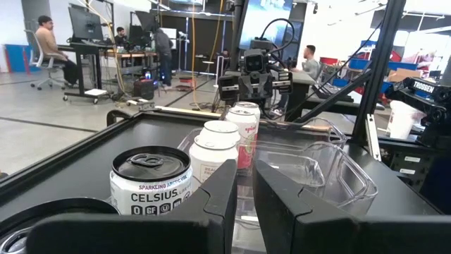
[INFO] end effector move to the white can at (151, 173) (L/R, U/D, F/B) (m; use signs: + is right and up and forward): -0.06, -0.03, +0.04
